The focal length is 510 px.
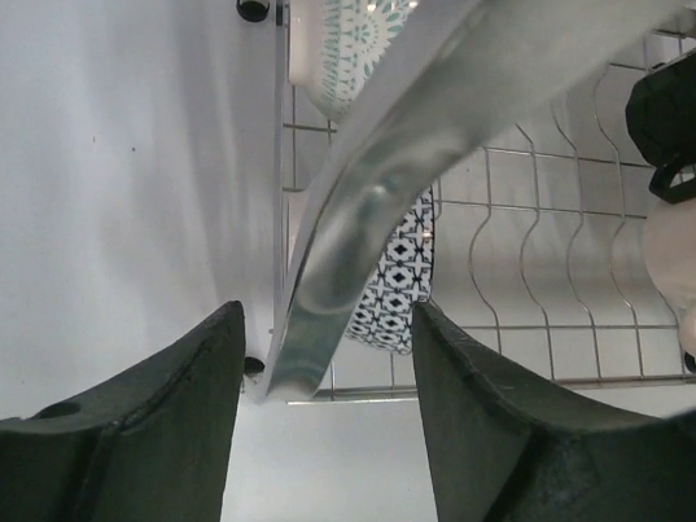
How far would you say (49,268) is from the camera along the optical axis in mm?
301

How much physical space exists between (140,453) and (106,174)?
0.960ft

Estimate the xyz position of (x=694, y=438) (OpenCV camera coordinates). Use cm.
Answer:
(2.7, 1.4, 3.9)

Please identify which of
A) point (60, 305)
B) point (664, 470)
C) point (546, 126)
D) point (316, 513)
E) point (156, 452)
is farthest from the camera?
point (546, 126)

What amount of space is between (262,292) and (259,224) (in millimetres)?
46

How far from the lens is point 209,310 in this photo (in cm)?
32.7

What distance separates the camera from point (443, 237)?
0.386 metres

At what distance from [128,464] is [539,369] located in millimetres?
379

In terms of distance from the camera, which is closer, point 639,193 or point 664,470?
point 664,470

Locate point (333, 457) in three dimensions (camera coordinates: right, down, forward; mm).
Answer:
(-10, 131, 337)

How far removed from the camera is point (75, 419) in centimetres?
6.7

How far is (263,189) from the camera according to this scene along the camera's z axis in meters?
0.349

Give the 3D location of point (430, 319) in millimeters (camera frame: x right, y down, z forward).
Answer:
(21, 15, 128)

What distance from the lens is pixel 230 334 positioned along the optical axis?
126 millimetres

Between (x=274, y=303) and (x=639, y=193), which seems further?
(x=639, y=193)

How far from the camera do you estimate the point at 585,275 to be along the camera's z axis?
1.382 ft

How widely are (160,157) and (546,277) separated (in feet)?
1.005

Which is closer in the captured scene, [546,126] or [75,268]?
[75,268]

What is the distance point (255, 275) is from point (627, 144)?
0.354 meters

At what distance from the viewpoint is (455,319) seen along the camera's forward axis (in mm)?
380

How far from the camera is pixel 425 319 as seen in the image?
0.130 m

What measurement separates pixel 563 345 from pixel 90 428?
40.2 centimetres

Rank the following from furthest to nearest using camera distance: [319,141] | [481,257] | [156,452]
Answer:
[481,257], [319,141], [156,452]
